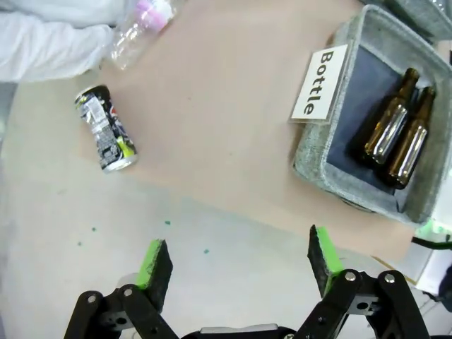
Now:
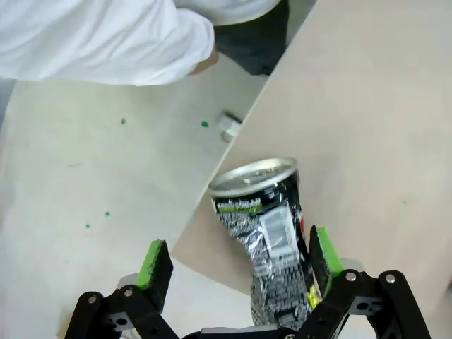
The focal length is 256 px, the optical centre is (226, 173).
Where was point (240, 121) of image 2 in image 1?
hidden
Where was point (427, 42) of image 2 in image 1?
[191, 12]
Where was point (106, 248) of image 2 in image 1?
[98, 261]
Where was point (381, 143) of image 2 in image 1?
[162, 72]
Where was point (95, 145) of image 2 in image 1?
[76, 171]
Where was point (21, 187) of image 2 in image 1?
[20, 220]
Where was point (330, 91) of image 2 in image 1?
[129, 58]
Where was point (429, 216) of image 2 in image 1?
[219, 104]
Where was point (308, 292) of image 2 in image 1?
[116, 139]
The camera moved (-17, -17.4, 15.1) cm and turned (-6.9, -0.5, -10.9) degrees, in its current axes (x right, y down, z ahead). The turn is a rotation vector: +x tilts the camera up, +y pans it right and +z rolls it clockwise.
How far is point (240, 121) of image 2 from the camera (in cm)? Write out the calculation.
Same point in image 1: hidden, so can't triangulate
Depth by eye ≈ 101.6 cm
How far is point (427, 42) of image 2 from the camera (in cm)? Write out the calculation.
Same point in image 1: (191, 12)
Lens distortion: too large to triangulate
Depth by eye ≈ 14.8 cm
